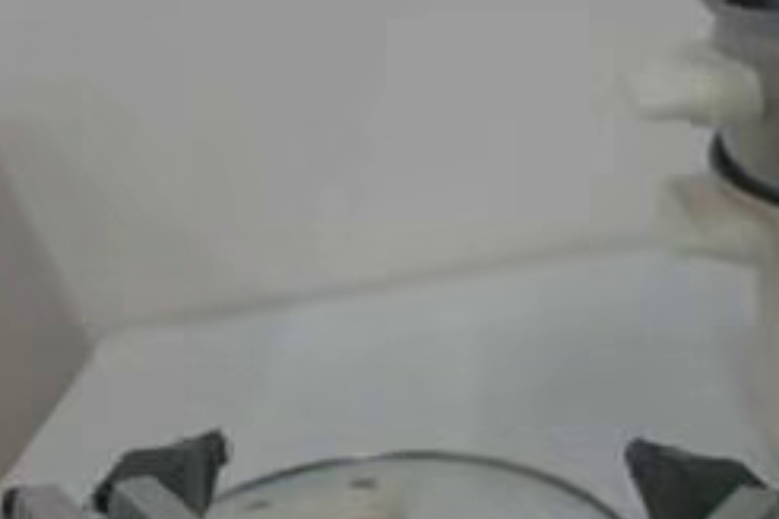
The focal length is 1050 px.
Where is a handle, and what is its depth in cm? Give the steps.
Pixel: (698, 90)
Edges: (628, 87), (758, 87)
Span in the image = 758 - 628 = 130 px
Physical span ≈ 5.1 cm
Distance from the camera = focal length × physical span / span in the image = 1050 × 5.1 / 130 = 41.2 cm
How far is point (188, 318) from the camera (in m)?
0.804
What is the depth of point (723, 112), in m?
0.408
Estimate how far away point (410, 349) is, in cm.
67.7
